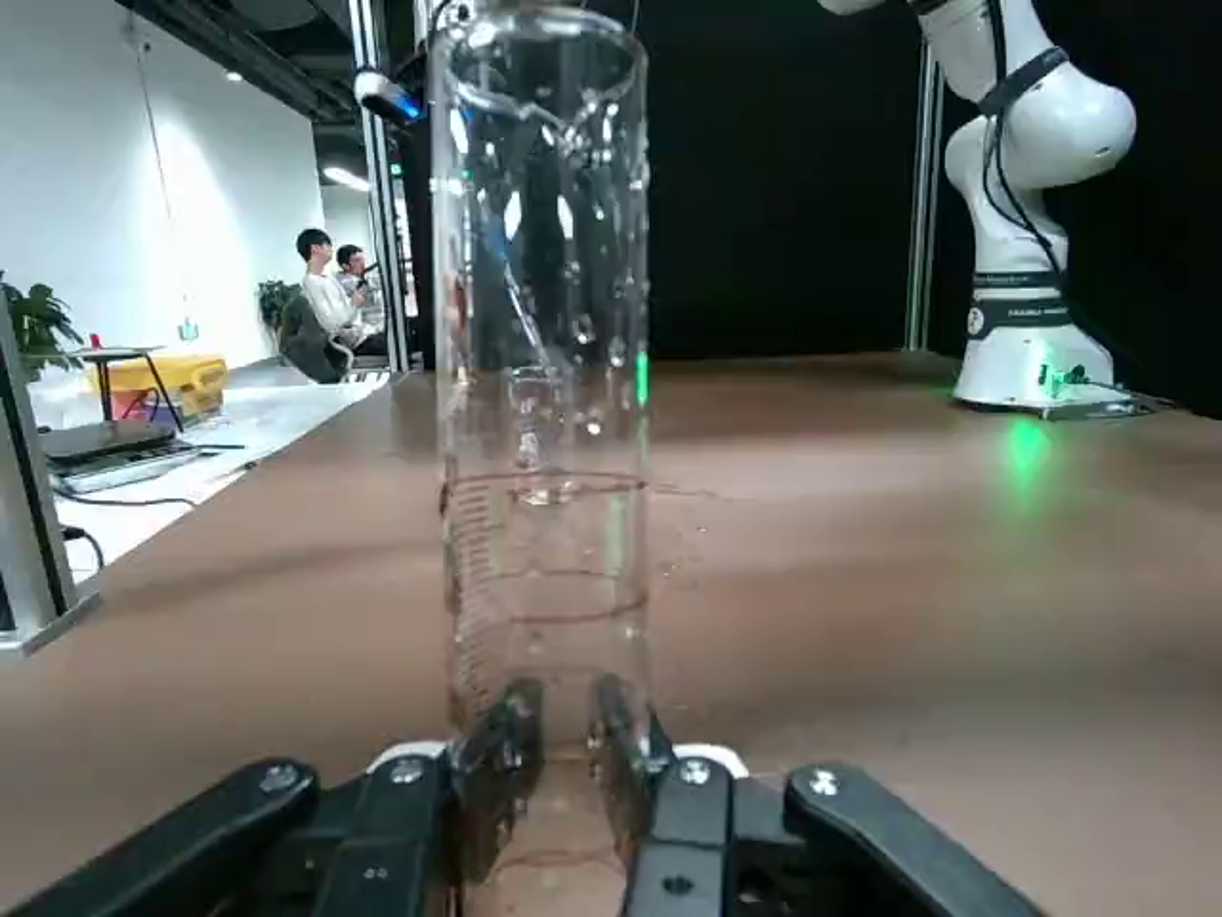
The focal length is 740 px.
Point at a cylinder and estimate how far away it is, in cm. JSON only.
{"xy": [541, 170], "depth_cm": 9.5}
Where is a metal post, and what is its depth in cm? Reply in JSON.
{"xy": [927, 172], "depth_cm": 159.1}
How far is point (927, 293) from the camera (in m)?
1.65
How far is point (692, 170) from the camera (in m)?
1.57
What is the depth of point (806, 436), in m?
0.90
